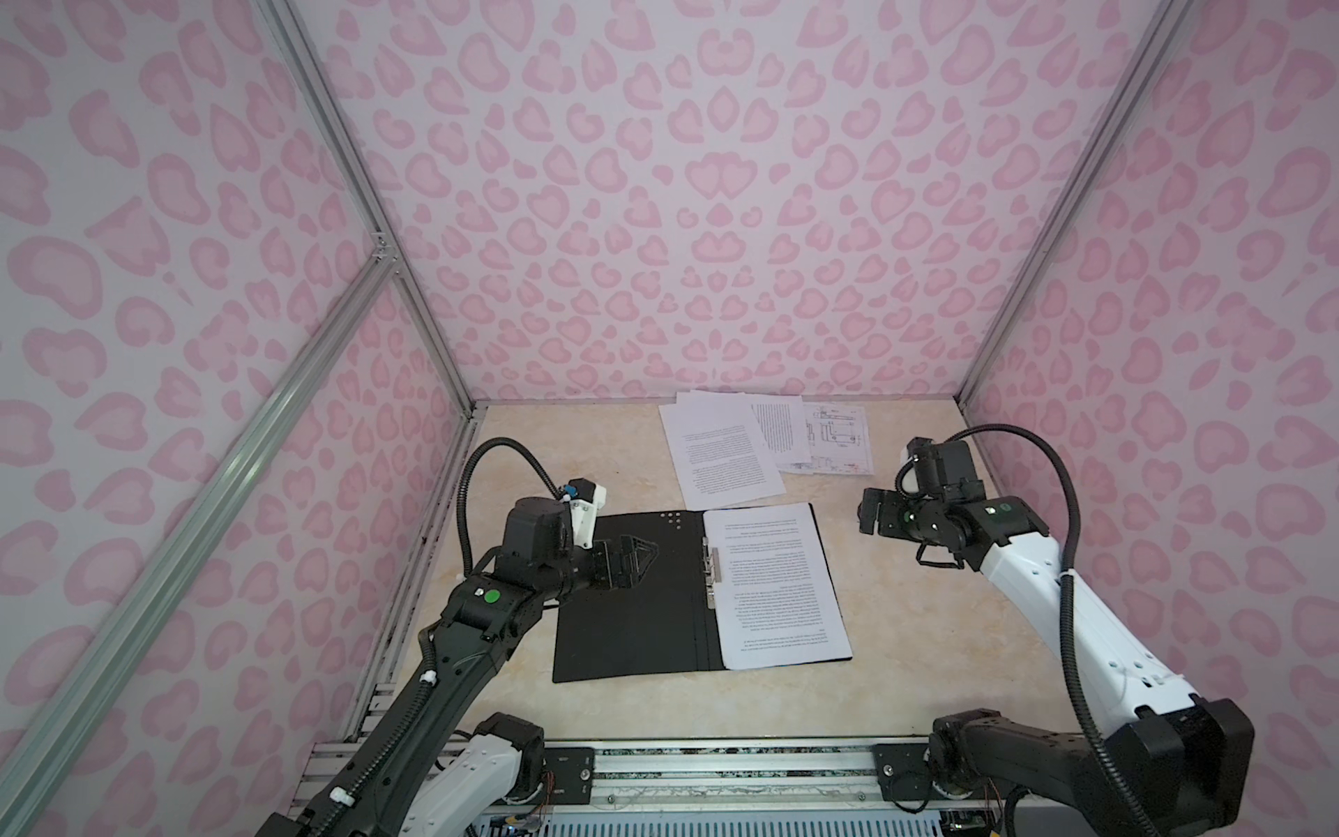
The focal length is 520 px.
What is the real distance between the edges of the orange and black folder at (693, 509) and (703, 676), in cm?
30.7
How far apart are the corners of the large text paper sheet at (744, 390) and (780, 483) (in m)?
0.266
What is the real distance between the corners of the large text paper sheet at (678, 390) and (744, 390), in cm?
15.8
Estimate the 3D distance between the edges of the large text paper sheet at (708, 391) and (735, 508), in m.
0.319
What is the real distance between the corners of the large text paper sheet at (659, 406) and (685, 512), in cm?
28.5
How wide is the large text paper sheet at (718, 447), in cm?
22.0
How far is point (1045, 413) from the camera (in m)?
1.011
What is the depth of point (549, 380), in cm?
122.4
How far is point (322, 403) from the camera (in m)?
0.825
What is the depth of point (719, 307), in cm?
107.8
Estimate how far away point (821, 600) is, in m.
0.918
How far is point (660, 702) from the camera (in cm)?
81.8
